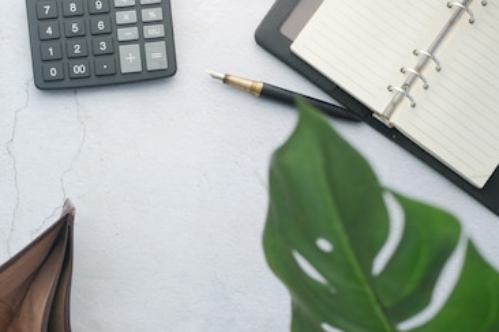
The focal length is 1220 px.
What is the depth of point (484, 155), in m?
0.90
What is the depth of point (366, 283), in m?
0.61
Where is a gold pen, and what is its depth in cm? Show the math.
Position in the image: (284, 95)
Opposite edges: (207, 72), (360, 119)
Apparent size = √((360 - 207)² + (119 - 72)²) = 160 px
Actual size ≈ 12.0 cm
Depth = focal length × actual size / apparent size = 1220 × 12.0 / 160 = 91.5 cm
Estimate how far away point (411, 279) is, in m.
0.60
